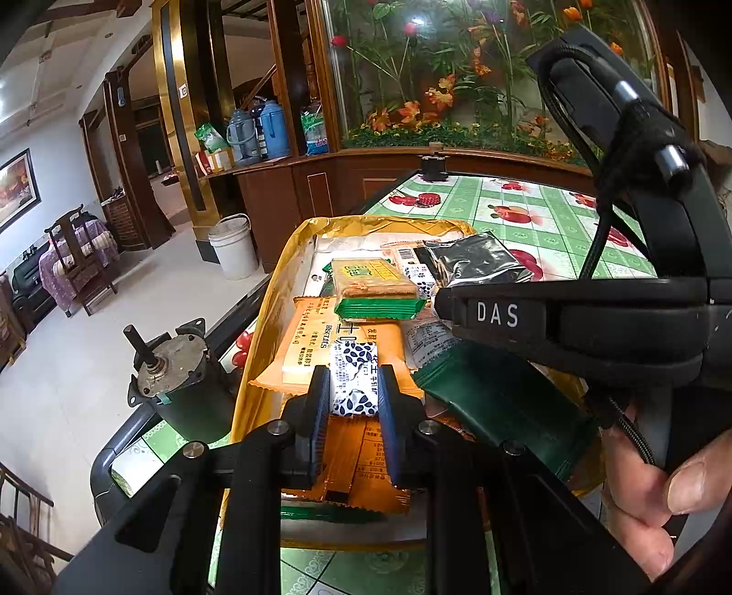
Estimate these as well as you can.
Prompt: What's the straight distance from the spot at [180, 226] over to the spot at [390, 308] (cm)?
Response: 414.8

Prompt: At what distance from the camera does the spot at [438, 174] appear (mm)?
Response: 584

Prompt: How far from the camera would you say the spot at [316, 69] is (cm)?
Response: 109.2

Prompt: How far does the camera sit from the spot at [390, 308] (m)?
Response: 0.158

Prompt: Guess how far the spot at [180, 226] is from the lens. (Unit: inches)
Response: 131.9

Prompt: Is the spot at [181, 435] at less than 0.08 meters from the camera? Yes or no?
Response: no

